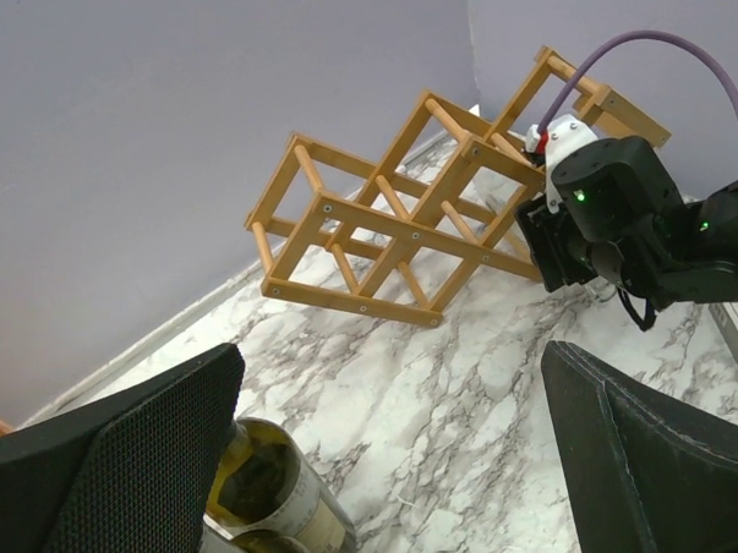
- How far are the spot at 398,125 and the spot at 69,250 from each other? Use inches.
- That's roughly 20.6 inches.
- How far from the spot at 315,38 is the spot at 706,368? Use inches.
- Approximately 25.0 inches.
- What's the range from the camera to the spot at 613,266? Use inches.
- I'd say 15.6 inches.
